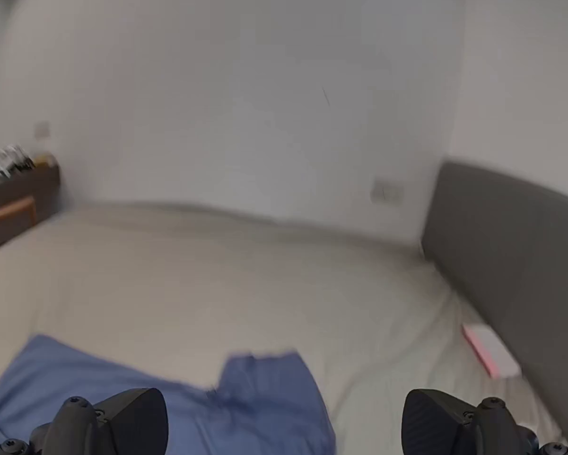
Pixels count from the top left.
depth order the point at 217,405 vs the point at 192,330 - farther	point at 192,330
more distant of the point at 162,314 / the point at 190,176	point at 190,176
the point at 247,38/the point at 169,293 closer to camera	point at 169,293
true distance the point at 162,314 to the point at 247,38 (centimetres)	127.2
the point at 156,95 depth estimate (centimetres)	122.8
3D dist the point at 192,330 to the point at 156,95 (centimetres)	124.2
